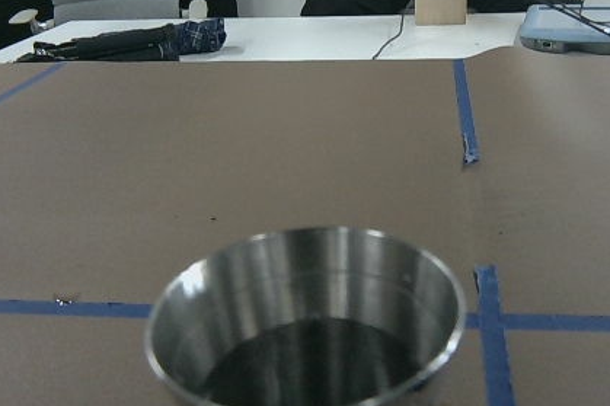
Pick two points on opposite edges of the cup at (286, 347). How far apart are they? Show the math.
Real size ≈ 4.5 cm
Opposite edges: (146, 347), (456, 347)
Size in the image = 456 - 146 = 310 px
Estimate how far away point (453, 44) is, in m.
1.115
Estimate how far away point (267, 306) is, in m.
0.122
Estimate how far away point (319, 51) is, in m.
1.099
